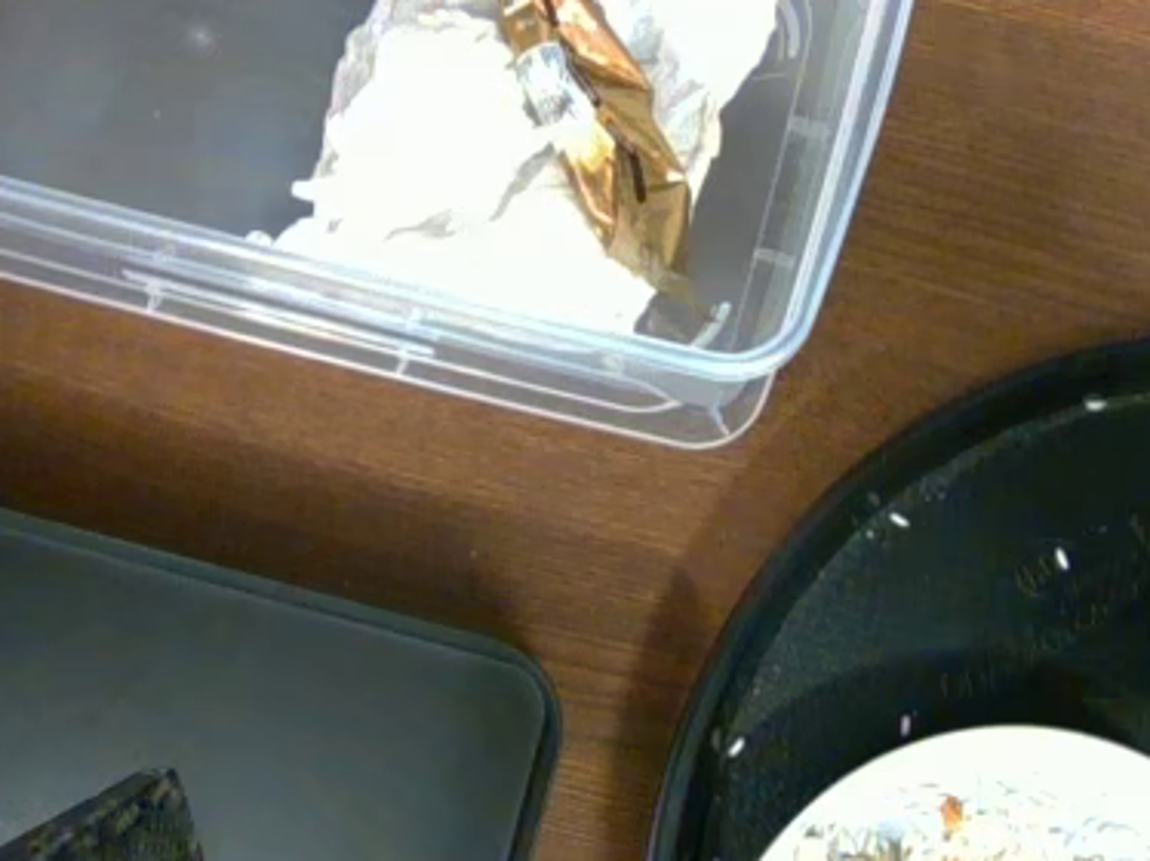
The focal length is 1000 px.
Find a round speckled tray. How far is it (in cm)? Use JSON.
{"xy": [1090, 567], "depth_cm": 31.8}
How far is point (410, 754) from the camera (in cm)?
30.7
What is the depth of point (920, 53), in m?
0.346
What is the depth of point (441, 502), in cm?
32.1
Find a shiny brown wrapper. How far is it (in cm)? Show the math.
Position in the image: (582, 78)
Opposite edges: (560, 135), (649, 93)
Span in the image = sqrt((649 - 560)^2 + (135 - 93)^2) = 98 px
Physical span: about 2.9 cm
Depth = focal length * physical span / span in the image = 1000 * 2.9 / 98 = 29.6 cm
